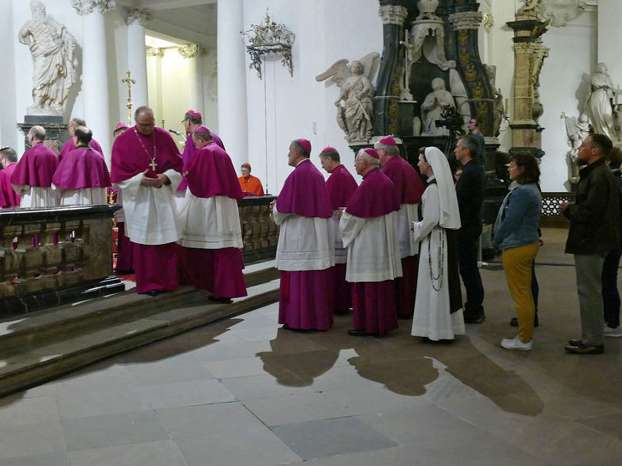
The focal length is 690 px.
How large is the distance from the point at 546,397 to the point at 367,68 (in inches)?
348

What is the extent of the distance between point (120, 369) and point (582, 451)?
127 inches

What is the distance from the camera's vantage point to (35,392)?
4.64m

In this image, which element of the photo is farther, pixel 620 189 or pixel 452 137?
pixel 452 137

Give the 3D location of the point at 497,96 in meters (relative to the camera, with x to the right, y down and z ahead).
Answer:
(3.71, -2.73, 13.98)

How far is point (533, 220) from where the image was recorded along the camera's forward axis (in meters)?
5.65

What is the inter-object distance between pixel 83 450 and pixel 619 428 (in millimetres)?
3016

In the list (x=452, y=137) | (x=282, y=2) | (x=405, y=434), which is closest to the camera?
(x=405, y=434)

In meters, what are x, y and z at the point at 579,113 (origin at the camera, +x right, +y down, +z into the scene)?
(7.91, -3.51, 20.73)

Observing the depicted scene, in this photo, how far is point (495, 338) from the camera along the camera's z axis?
6223mm

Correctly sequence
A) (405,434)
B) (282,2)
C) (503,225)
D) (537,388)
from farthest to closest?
(282,2) > (503,225) > (537,388) > (405,434)

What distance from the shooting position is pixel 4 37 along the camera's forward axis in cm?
1663

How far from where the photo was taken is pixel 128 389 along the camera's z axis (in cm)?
472

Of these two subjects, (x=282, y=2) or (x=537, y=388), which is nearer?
(x=537, y=388)

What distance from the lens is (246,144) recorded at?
1503 centimetres

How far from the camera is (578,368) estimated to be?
5.28 meters

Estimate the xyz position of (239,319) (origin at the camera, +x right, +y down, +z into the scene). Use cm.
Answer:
(-74, 89, 711)

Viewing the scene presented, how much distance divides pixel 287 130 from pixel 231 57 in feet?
6.62

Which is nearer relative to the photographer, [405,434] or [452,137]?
[405,434]

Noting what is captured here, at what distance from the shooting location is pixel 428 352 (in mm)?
5766

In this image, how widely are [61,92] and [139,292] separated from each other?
11.2 metres

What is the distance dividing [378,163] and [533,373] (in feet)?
7.54

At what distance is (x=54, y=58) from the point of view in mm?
16113
